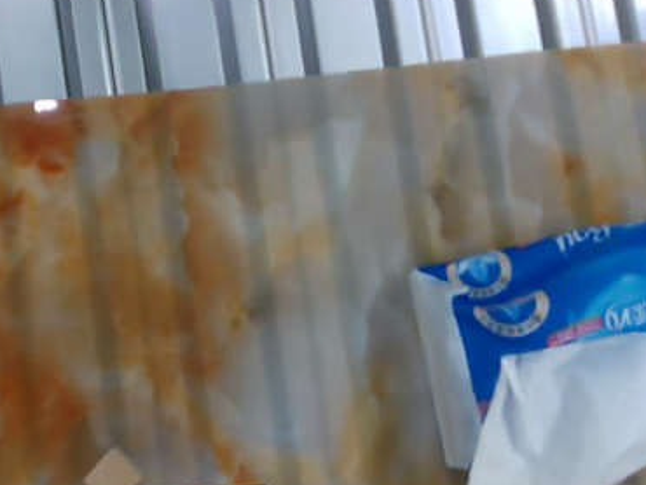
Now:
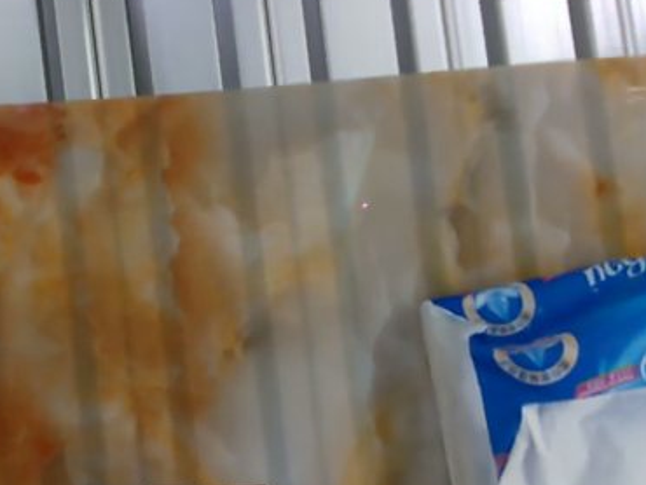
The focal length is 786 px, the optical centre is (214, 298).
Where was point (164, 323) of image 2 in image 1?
[177, 296]
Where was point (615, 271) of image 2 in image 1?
[582, 237]
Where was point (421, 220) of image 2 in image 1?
[407, 198]
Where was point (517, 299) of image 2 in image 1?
[495, 264]
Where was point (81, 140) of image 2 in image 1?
[98, 133]
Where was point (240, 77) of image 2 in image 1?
[240, 73]
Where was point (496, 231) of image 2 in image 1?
[476, 206]
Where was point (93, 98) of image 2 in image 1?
[108, 95]
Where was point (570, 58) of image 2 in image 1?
[537, 49]
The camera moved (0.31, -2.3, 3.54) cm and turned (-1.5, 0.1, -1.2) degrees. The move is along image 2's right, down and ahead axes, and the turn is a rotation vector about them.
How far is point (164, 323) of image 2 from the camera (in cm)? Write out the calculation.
Match in image 1: (177, 296)
Lens distortion: small
With the camera's turn undone = (177, 296) rotated by (1.5, -0.1, 1.2) degrees = (176, 275)
Shift in y = 275 - 323 = -48 px
Pixels from centre = 275 - 298 = -23 px
Depth = (focal length * move down - pixels from centre * move ahead) / shift = (786 * (-2.3) - (-23) * 3.54) / (-48) = (-1807.8 - (-81.42)) / (-48) = -1726.38 / (-48) = 36.0 cm
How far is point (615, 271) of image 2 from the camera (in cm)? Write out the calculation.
Match in image 1: (582, 237)
Lens distortion: small
With the camera's turn undone = (582, 237) rotated by (1.5, -0.1, 1.2) degrees = (583, 224)
Shift in y = 224 - 271 = -47 px
Pixels from centre = 224 - 298 = -74 px
Depth = (focal length * move down - pixels from centre * move ahead) / shift = (786 * (-2.3) - (-74) * 3.54) / (-47) = (-1807.8 - (-261.96)) / (-47) = -1545.84 / (-47) = 32.9 cm
